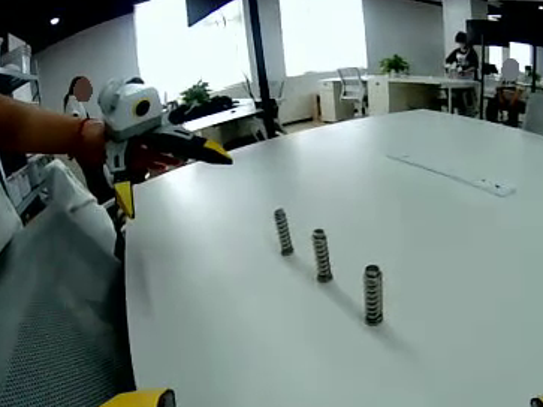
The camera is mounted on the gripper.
the spot at <335, 98> depth (cm): 467.1
straight-line distance the spot at <199, 220> to the spot at <216, 328> (cm): 26.9
the spot at <371, 219> camera depth (cm): 43.1
the spot at <293, 205> depth value (cm): 51.7
distance from camera to the spot at <211, 124> (cm): 103.9
camera range to the spot at <480, 142> (cm): 70.8
the spot at <216, 328> distance from viewpoint (cm): 29.5
the spot at <335, 98> → the spot at <371, 219> length (cm): 462.5
